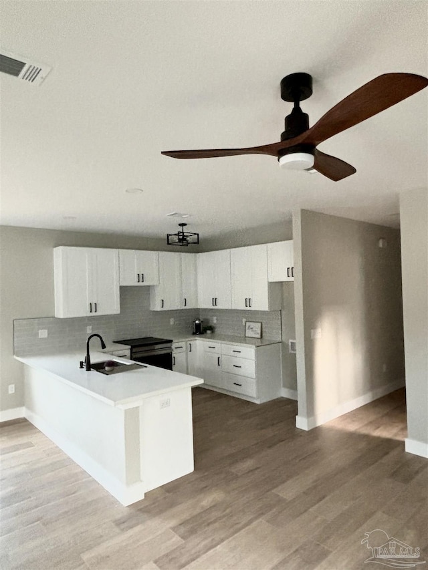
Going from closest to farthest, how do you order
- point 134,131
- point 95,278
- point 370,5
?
1. point 370,5
2. point 134,131
3. point 95,278

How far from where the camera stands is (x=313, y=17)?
4.18ft

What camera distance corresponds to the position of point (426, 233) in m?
3.63

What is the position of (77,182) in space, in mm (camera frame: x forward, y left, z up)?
(3094, 1124, 851)

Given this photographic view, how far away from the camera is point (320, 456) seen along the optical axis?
12.2 feet

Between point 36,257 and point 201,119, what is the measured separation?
4.04m

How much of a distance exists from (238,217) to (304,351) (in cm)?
187

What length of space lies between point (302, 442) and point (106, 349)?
9.32 feet

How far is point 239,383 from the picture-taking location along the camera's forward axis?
5.69 meters

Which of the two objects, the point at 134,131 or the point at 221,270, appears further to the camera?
the point at 221,270

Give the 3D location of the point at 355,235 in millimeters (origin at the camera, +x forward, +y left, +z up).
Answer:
(5223, -1972, 690)

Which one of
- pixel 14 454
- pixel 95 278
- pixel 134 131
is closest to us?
pixel 134 131

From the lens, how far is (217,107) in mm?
1874

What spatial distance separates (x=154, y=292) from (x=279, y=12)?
17.4ft

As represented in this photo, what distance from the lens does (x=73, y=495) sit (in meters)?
3.16

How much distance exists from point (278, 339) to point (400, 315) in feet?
7.29

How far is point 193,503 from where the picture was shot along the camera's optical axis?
2.98 m

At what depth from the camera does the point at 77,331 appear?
18.3ft

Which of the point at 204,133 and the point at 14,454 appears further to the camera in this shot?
the point at 14,454

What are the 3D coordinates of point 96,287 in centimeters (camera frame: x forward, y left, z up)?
(549, 172, -4)

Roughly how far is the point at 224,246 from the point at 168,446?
13.2ft

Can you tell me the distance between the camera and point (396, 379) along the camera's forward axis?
237 inches

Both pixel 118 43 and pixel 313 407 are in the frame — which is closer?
pixel 118 43
